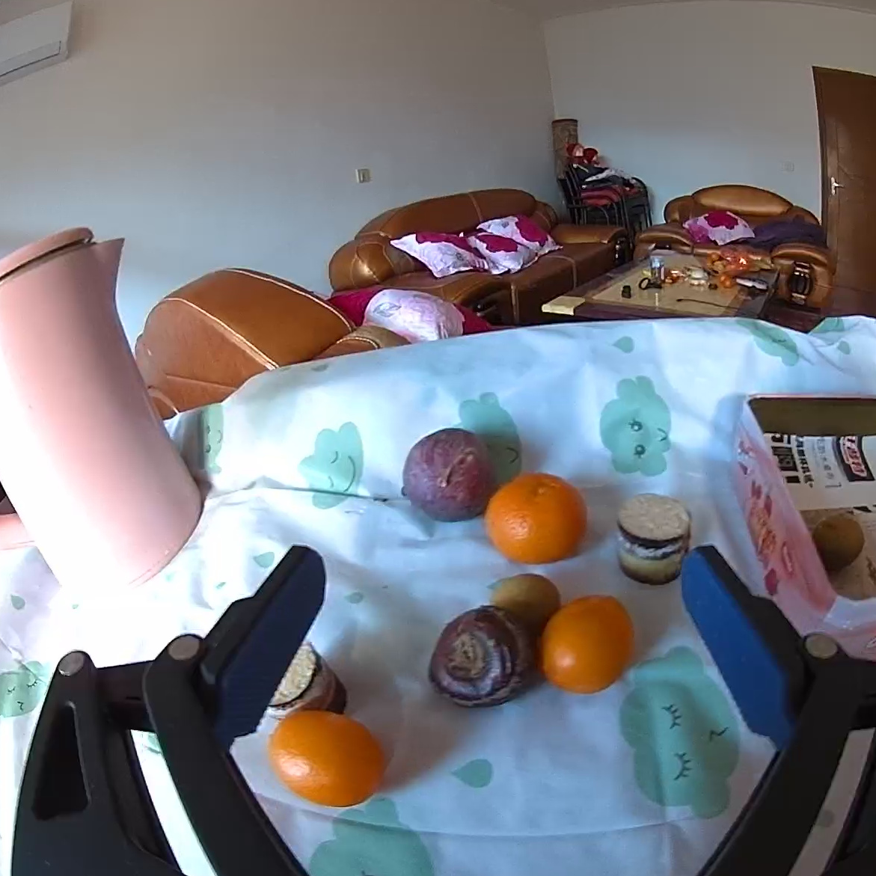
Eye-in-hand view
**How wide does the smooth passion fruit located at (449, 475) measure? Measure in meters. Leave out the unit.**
0.047

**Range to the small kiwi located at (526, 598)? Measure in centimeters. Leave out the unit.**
17.3

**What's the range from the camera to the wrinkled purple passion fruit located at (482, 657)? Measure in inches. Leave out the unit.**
5.8

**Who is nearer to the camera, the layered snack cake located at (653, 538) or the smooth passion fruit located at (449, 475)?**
layered snack cake

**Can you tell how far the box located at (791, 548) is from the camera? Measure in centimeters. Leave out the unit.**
15.1

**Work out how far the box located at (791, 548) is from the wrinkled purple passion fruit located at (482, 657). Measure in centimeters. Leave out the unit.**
12.7

